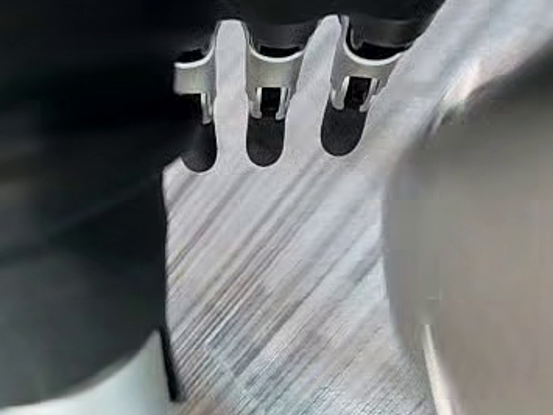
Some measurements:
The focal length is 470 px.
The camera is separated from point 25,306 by 5.8 centimeters.
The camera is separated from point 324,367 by 57.0 centimeters.
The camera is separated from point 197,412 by 60.9 centimeters.
